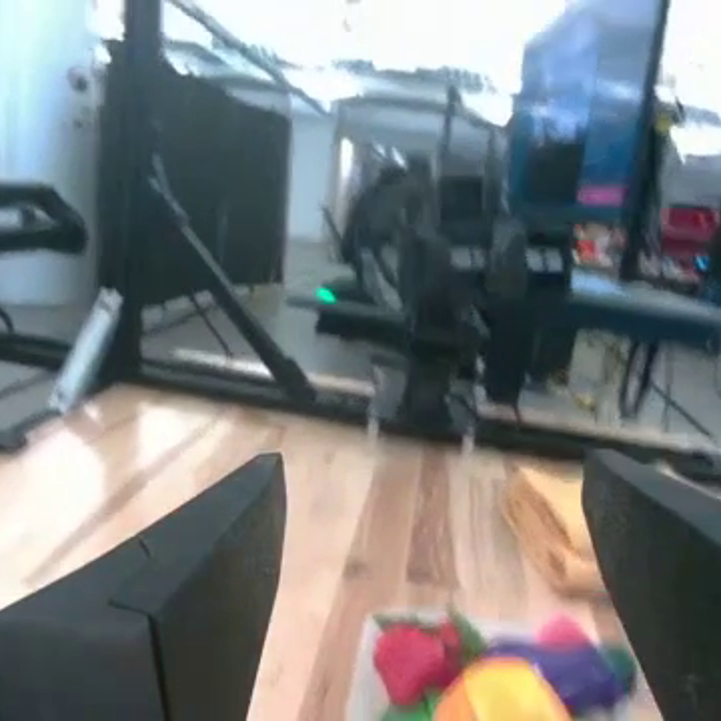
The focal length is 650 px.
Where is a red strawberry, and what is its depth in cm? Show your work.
Pixel: (409, 659)
Endpoints: (379, 676), (443, 646)
Apparent size = sqrt((443 - 379)**2 + (676 - 646)**2) = 71 px
Physical size ~ 3.1 cm
Distance from the camera = focal length * physical size / apparent size = 650 * 3.1 / 71 = 28.4 cm
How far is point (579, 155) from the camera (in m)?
1.136
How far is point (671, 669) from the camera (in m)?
0.081
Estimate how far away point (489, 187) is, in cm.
57.2
